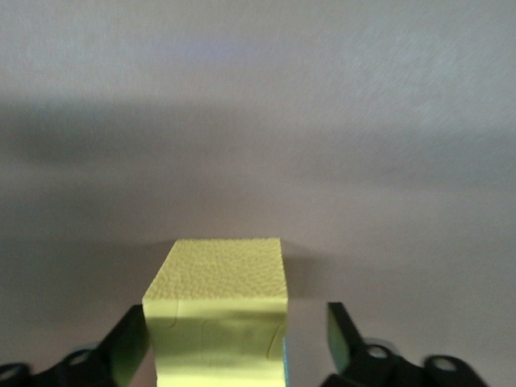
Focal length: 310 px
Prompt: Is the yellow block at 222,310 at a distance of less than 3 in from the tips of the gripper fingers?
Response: yes

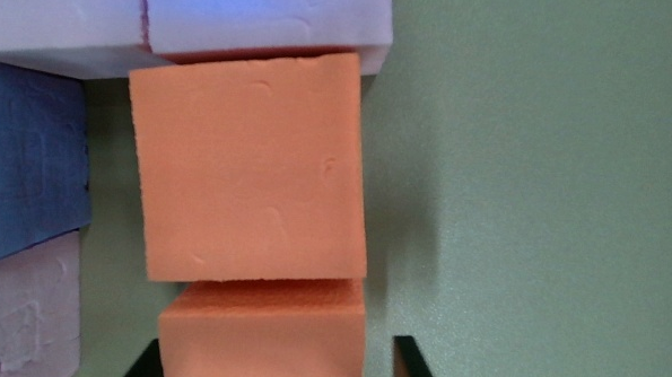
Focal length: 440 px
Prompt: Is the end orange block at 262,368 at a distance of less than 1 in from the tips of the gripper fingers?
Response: no

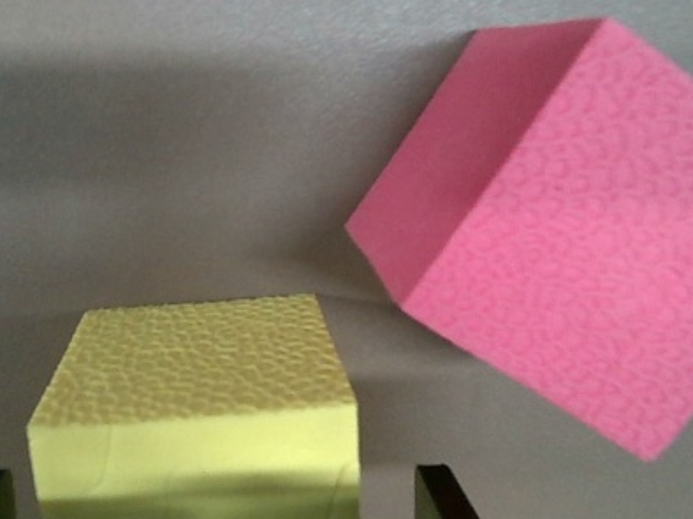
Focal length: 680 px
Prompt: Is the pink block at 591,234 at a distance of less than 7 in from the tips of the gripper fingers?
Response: yes

